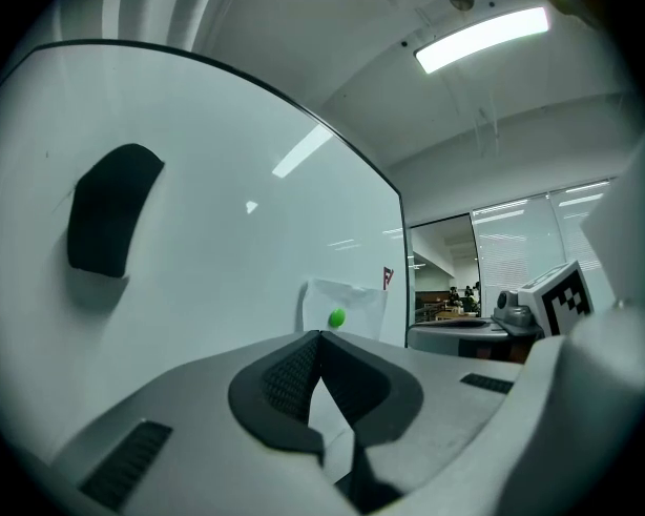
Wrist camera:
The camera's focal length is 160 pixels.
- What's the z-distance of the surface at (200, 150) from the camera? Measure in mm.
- 135 mm
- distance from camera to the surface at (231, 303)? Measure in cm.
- 15.1 cm
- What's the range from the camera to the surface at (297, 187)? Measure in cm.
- 22.7 cm
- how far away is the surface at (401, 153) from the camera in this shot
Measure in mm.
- 2328 mm
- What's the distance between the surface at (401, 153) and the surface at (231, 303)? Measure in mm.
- 3248 mm
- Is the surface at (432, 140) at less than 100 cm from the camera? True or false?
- false
